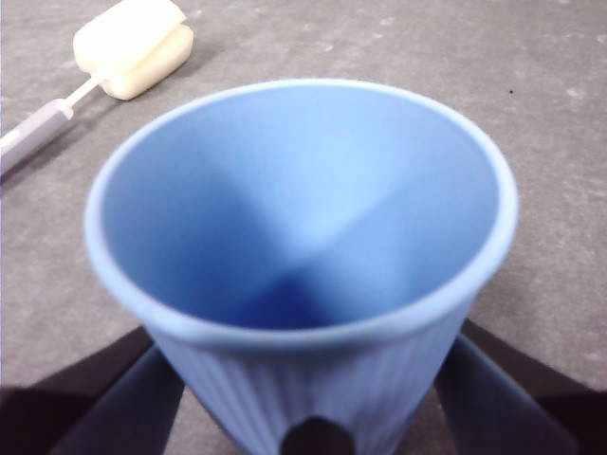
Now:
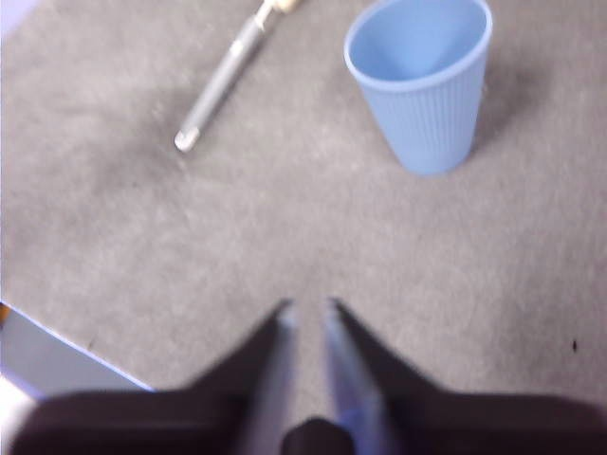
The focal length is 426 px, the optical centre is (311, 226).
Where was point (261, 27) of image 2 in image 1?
[68, 116]
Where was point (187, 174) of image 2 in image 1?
out of view
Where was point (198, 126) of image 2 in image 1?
out of view
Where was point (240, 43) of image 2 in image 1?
[18, 134]
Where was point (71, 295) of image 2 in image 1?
out of view
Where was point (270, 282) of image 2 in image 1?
out of view
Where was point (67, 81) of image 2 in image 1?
out of view
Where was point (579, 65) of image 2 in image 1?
[579, 291]
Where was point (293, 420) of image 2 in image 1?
out of view
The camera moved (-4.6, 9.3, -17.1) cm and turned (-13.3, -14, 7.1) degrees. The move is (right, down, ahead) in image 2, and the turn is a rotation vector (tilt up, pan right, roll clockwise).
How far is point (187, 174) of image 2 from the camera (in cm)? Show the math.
Same point in image 1: out of view, so can't triangulate
Estimated depth ~ 41.4 cm
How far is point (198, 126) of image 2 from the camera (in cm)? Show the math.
Same point in image 1: out of view, so can't triangulate
Estimated depth ~ 43.4 cm
